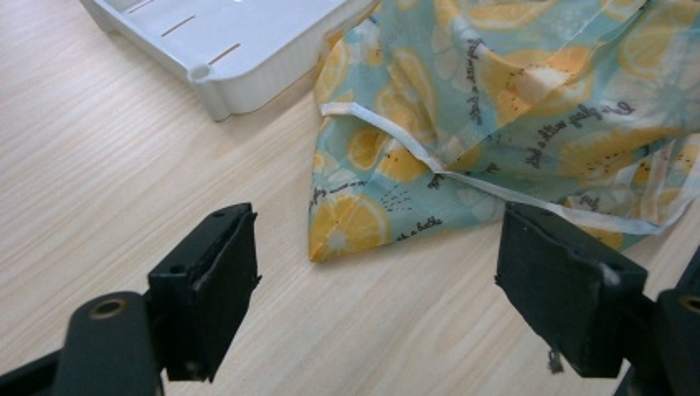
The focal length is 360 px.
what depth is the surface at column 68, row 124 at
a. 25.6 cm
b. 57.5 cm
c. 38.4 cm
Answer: a.
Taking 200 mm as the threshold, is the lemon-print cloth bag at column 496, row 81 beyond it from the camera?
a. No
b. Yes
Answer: a.
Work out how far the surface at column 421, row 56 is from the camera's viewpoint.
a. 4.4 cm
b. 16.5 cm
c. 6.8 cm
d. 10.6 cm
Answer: b.
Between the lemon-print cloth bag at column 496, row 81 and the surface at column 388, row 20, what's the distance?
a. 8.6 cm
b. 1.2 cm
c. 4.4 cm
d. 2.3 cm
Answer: a.
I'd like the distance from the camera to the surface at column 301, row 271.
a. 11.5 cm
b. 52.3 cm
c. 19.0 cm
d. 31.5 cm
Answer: c.
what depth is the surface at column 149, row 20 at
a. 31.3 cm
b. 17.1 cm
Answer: a.
